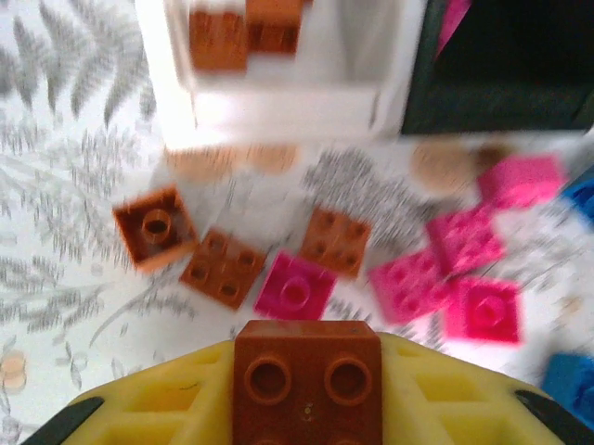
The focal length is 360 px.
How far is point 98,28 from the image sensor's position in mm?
222

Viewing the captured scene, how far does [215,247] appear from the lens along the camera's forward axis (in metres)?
0.174

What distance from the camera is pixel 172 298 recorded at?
0.185 metres

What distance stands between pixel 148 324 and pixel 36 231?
0.077m

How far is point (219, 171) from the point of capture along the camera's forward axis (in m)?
0.207

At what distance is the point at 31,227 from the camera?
185mm

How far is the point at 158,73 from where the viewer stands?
0.158 m

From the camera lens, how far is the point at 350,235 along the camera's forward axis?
7.25 inches

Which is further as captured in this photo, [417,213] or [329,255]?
[417,213]

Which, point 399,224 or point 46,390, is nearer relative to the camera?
point 46,390

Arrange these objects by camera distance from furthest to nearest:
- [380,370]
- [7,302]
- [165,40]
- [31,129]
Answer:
1. [31,129]
2. [7,302]
3. [165,40]
4. [380,370]

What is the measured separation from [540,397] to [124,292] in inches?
7.01

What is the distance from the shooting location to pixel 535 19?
23.3cm

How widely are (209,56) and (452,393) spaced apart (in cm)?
19.9

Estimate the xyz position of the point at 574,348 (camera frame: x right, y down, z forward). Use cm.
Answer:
(15.7, 7.1, 20.4)

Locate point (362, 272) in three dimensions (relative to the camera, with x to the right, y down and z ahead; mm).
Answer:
(34, 27, 201)

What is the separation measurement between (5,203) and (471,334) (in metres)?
0.247
